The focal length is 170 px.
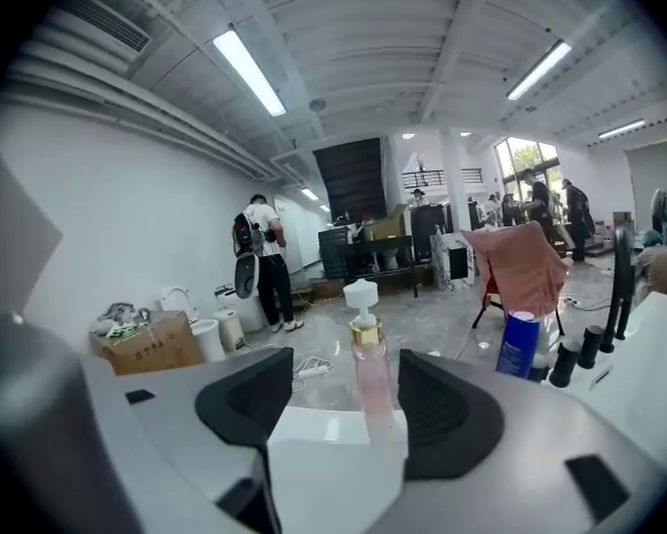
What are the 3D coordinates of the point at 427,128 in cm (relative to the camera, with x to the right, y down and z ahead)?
(151.3, -229.7, 214.9)

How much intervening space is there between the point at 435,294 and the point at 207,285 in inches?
118.97

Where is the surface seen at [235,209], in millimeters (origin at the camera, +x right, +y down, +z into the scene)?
(-1685, -971, 2671)

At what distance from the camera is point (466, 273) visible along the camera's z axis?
201.4 cm

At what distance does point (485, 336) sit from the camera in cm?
102.8

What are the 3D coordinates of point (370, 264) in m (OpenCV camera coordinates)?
(0.571, -0.036, 2.649)

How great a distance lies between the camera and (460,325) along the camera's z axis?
50.81 inches

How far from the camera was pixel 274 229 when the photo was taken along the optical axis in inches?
68.49

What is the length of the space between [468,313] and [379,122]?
300.0cm

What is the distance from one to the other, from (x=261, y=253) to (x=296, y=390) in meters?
1.31

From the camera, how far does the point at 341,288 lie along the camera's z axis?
277.0 cm

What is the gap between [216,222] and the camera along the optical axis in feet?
7.42

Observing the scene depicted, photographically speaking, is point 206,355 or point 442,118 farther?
point 442,118

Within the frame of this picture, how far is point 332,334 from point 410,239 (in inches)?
61.94

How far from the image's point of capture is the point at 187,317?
94.9 cm

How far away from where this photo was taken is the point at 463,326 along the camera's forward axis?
4.143 feet

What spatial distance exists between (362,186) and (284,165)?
5.896ft

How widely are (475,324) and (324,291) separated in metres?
2.15

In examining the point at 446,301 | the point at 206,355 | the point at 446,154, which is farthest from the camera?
the point at 446,154

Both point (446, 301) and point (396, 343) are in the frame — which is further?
point (446, 301)

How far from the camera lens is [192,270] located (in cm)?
179.0

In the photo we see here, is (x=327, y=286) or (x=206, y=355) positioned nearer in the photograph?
(x=206, y=355)

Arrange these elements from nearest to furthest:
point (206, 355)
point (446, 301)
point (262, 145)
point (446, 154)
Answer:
point (206, 355), point (446, 301), point (446, 154), point (262, 145)
